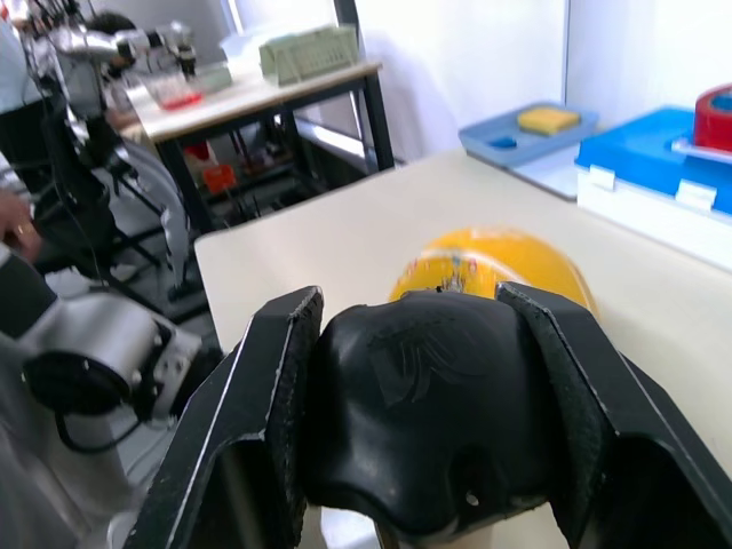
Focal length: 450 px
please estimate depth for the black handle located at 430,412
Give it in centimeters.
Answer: 6.4 cm
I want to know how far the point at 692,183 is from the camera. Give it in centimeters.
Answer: 48.0 cm
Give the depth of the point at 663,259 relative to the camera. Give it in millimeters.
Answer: 524 mm
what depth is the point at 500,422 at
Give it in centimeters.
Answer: 6.5 cm
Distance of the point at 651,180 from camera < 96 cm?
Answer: yes
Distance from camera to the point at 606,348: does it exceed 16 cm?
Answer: no
